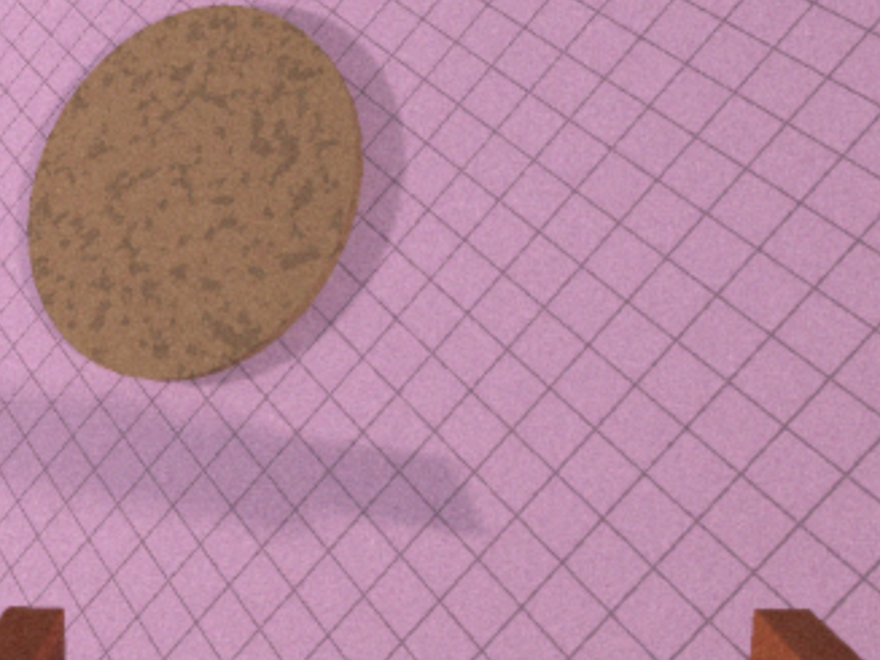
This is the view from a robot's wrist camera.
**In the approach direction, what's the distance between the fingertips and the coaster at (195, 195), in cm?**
9.1 centimetres along the approach axis.

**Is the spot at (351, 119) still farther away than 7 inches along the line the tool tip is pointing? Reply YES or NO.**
NO

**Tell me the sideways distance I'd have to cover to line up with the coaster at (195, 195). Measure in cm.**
From here, 3.9 centimetres left.

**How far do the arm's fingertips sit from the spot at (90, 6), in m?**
Around 0.179 metres to the spot at (90, 6).

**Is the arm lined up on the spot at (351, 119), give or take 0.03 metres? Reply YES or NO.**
NO

